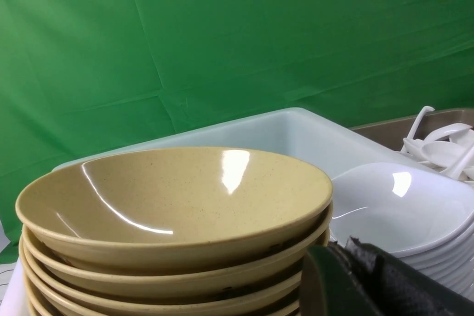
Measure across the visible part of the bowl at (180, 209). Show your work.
True size ≈ 17.6 cm
Edge pixels: (24, 223), (331, 197)
Size in the image = √((331 − 24)² + (223 − 197)²) = 308 px
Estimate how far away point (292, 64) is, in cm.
62.9
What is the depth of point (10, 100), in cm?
63.2
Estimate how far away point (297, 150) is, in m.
0.607
